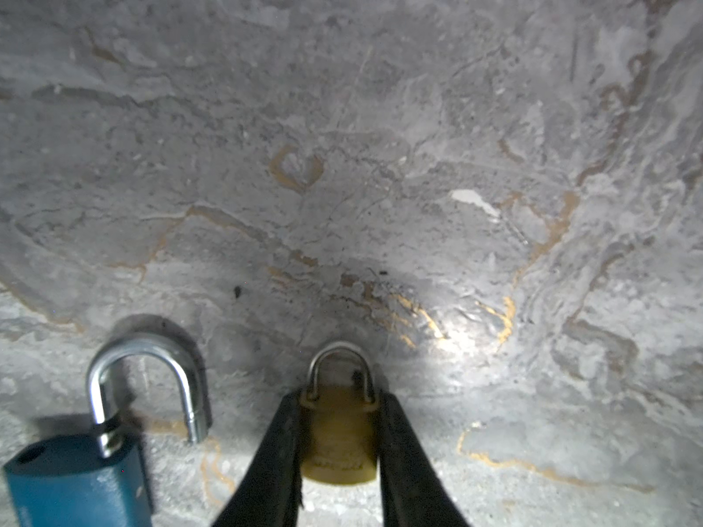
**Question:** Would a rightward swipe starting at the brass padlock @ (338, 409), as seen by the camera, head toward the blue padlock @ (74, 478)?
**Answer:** No.

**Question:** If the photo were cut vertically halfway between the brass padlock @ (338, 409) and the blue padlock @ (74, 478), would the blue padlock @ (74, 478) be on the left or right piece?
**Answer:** Left.

